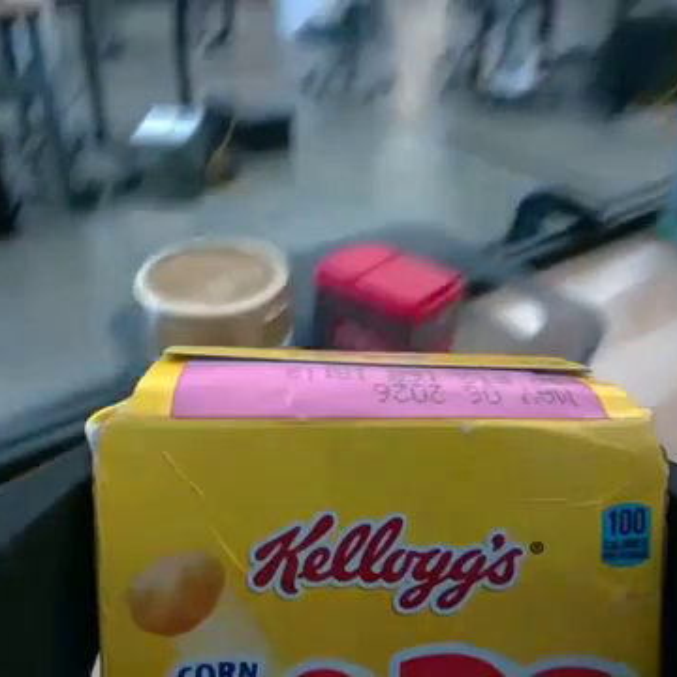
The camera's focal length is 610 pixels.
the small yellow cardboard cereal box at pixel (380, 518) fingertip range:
3.5 centimeters
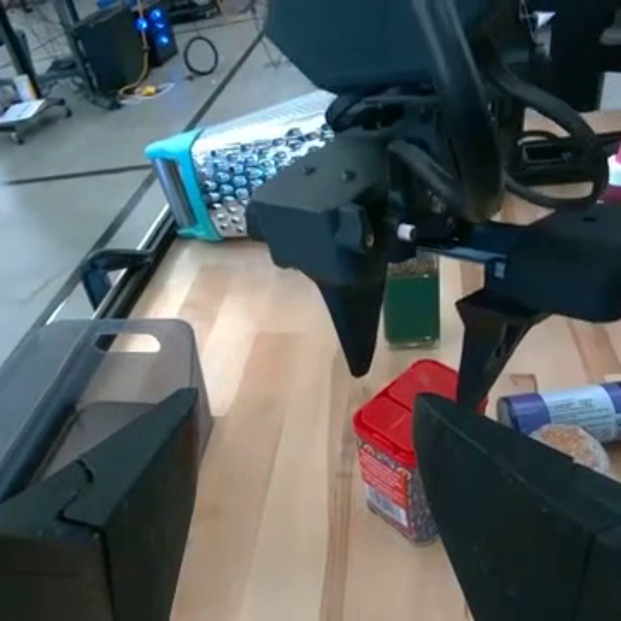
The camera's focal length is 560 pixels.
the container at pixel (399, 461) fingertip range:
18.8 centimeters
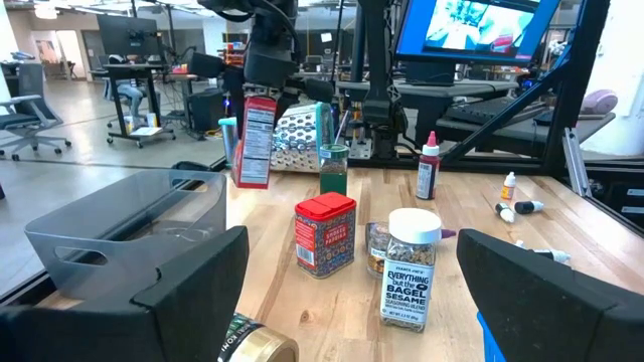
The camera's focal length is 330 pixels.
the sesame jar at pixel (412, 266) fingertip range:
21.4 centimeters
